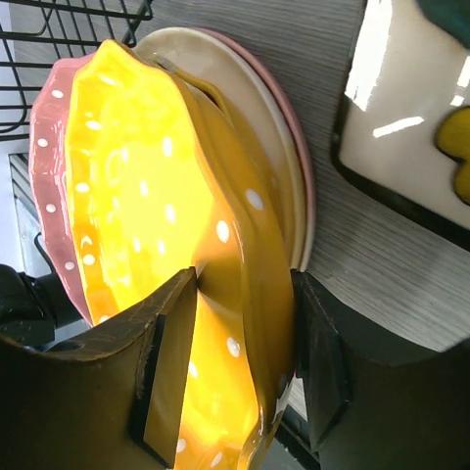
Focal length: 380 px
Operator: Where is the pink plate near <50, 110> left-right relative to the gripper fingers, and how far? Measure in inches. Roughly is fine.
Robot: Close to 5 inches left.
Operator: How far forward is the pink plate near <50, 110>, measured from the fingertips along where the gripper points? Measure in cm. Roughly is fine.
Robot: Estimated 12 centimetres.
